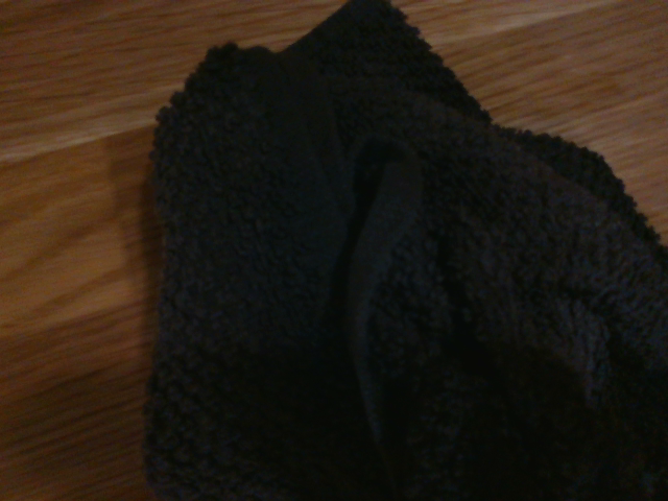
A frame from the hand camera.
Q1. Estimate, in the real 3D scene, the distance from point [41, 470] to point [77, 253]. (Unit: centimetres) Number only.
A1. 5.8

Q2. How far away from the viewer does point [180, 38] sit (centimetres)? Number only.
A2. 18.5

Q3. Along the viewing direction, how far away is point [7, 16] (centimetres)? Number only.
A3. 18.3

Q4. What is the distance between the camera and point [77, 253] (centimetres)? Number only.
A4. 17.5

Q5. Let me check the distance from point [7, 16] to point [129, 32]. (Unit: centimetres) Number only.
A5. 3.5

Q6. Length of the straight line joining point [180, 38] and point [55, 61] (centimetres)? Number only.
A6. 3.6

